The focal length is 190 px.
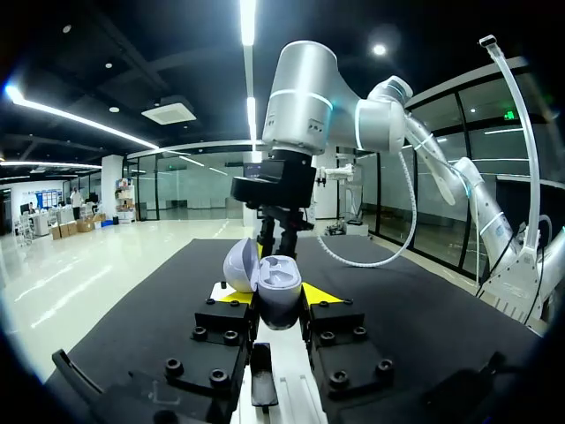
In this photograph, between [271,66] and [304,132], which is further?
[271,66]

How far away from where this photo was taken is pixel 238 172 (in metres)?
4.843

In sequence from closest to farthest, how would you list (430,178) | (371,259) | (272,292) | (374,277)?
(272,292)
(374,277)
(371,259)
(430,178)

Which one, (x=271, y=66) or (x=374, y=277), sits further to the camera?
(x=271, y=66)

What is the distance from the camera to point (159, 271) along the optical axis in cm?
36.4

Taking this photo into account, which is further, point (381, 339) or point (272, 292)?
point (381, 339)

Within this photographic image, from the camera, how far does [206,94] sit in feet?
8.565

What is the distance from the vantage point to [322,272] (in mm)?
404

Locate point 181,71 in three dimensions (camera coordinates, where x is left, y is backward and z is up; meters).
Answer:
(1.563, -1.832, 2.167)

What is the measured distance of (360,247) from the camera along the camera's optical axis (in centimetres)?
56.8

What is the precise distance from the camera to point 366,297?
0.926 ft

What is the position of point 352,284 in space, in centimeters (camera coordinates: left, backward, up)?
(-13.3, -33.3, -13.8)

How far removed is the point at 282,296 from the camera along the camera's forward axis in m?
0.096

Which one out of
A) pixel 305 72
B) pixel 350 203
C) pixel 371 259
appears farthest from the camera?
pixel 350 203

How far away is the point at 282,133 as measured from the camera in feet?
0.727

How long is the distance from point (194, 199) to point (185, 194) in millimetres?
312

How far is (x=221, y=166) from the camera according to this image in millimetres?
4785

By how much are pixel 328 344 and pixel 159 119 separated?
4.175 m

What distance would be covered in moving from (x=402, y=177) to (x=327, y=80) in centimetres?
306.0

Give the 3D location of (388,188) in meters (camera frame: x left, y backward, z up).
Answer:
(-1.864, -2.958, 0.477)

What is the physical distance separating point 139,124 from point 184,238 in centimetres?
301.3

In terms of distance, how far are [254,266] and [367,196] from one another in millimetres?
4005

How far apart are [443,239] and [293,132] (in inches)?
103.52
